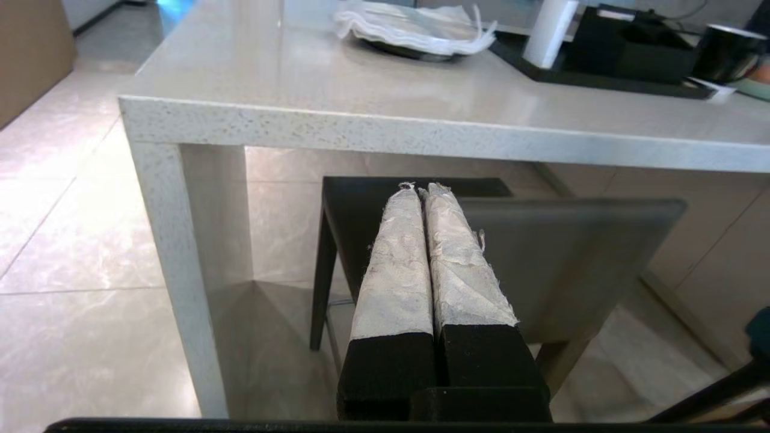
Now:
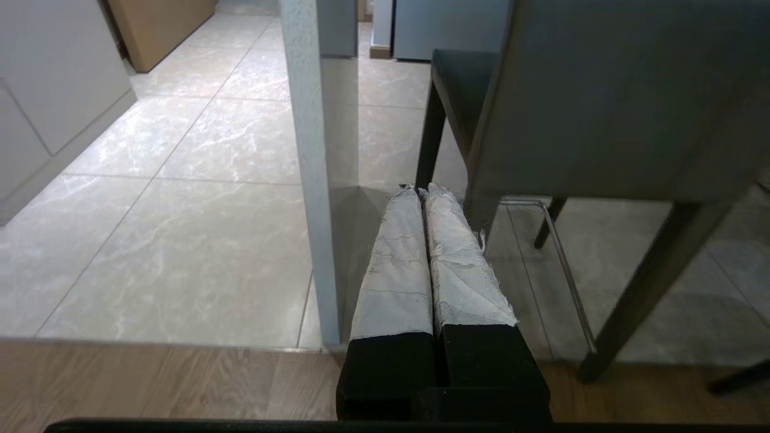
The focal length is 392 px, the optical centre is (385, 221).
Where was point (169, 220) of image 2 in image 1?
[13, 353]
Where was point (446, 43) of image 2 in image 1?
hidden
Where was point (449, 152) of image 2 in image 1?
hidden
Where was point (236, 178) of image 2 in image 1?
[106, 284]
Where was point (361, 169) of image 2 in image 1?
[255, 259]
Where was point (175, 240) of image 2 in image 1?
[22, 382]
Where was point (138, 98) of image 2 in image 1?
out of view
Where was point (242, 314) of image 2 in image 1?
out of view
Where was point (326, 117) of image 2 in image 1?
[212, 300]
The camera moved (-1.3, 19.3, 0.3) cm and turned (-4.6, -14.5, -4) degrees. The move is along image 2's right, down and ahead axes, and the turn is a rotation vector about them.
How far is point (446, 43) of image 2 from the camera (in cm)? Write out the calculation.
In image 1: hidden, so can't triangulate
Depth by eye ~ 212.1 cm
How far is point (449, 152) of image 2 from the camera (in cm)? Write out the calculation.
In image 1: hidden, so can't triangulate
Depth by eye ~ 156.7 cm
